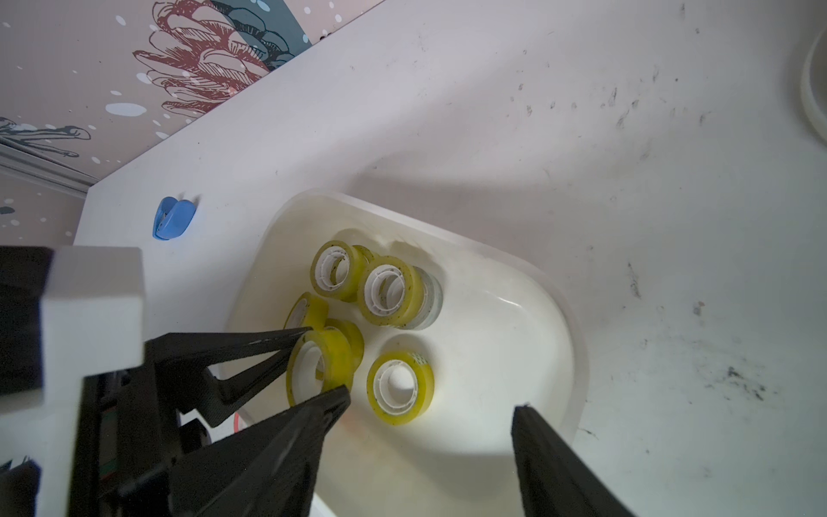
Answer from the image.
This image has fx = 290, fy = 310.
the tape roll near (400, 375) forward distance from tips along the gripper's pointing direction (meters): 0.11
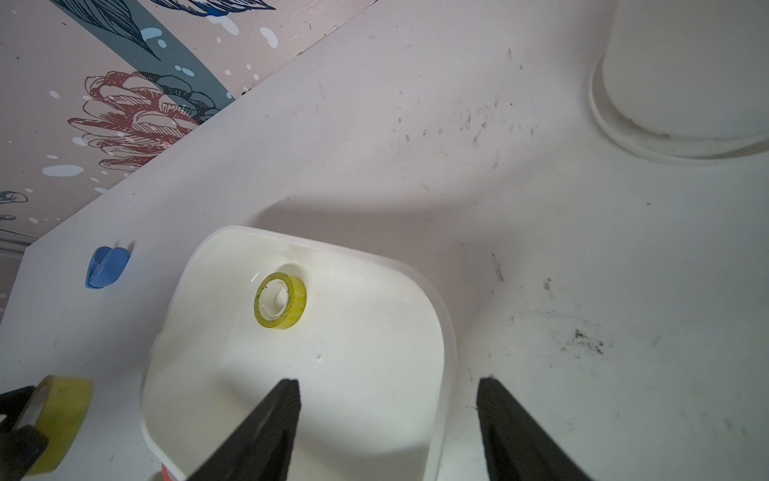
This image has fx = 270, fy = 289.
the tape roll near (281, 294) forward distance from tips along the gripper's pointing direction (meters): 0.16
